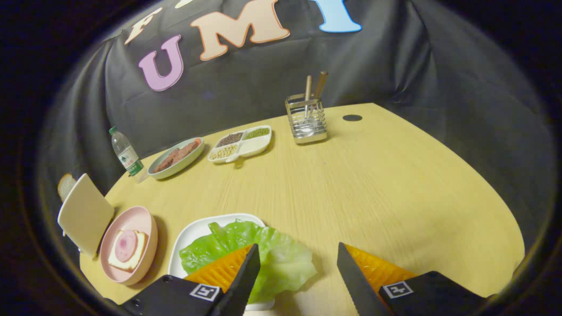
<question>How far does the surface at [396, 131] lie from the point of view of this shot in centimetres? Round it. Number only.</question>
<answer>34</answer>
<question>Depth reading at the surface at [338, 271] in centimetres? Round it. Number only.</question>
<answer>13</answer>
<question>Tell me the distance from the viewpoint to the surface at [166, 221]. In centimetres, please. Round it. Number only.</question>
<answer>27</answer>
<question>camera to the surface at [331, 262] distance pls
In centimetres, please. Round it. Number only.</question>
<answer>14</answer>
<question>What depth does the camera see the surface at [209, 64] at in centimetres? Round it. Number only.</question>
<answer>61</answer>
<question>In this picture, how far from the camera is the surface at [401, 61] in centimetres? Round it. Number only.</question>
<answer>48</answer>
<question>how far apart the surface at [401, 61] and the surface at [209, 64]
In centimetres, please. Round it. Number only.</question>
<answer>78</answer>
